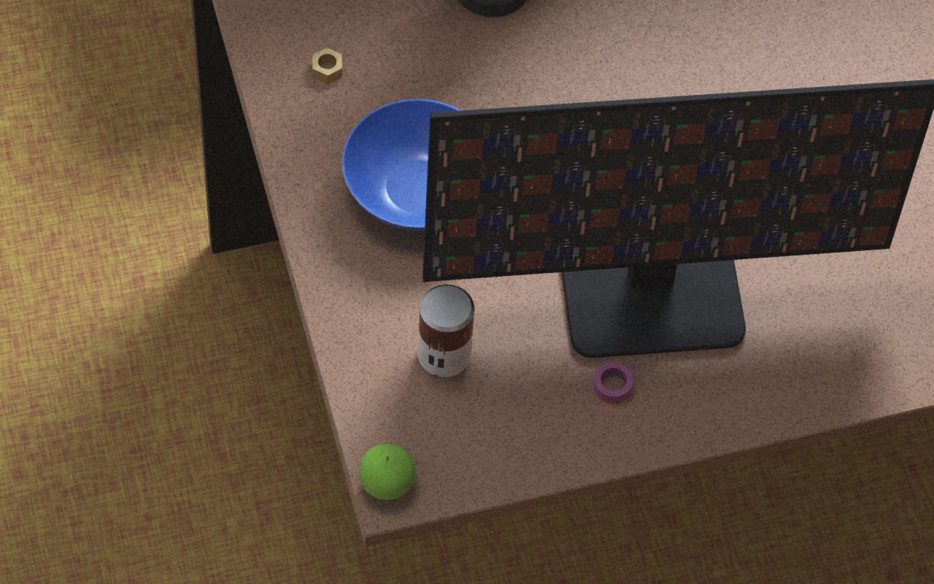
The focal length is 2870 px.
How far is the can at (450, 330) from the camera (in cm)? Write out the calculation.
Physical span ≈ 6.4 cm
Opposite edges: (419, 329), (472, 332)
Span in pixels = sqrt((472 - 419)^2 + (332 - 329)^2) = 53 px
Depth = focal length * physical span / span in pixels = 2870 * 6.4 / 53 = 346.6 cm
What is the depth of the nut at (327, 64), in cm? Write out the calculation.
Physical span ≈ 4.9 cm
Opposite edges: (327, 47), (327, 83)
Span in pixels = 83 - 47 = 36 px
Depth = focal length * physical span / span in pixels = 2870 * 4.9 / 36 = 390.6 cm
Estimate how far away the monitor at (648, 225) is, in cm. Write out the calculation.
Physical span ≈ 58.3 cm
Opposite edges: (423, 241), (901, 209)
Span in pixels = sqrt((901 - 423)^2 + (241 - 209)^2) = 479 px
Depth = focal length * physical span / span in pixels = 2870 * 58.3 / 479 = 349.3 cm
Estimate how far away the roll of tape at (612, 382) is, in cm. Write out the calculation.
Physical span ≈ 4.7 cm
Opposite edges: (594, 379), (631, 386)
Span in pixels = sqrt((631 - 594)^2 + (386 - 379)^2) = 38 px
Depth = focal length * physical span / span in pixels = 2870 * 4.7 / 38 = 355.0 cm
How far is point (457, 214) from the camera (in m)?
3.38
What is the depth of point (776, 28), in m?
3.83
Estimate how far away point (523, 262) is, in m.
3.50
